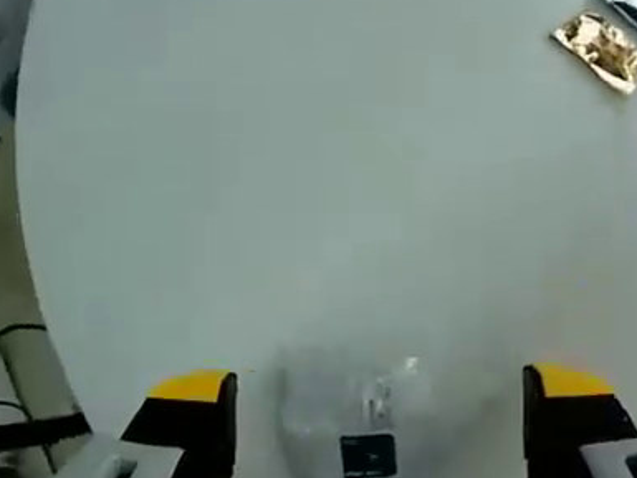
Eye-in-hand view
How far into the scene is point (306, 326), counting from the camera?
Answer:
~0.138 metres
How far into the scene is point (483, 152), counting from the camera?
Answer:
~0.140 metres
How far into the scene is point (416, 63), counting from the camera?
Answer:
~0.157 metres
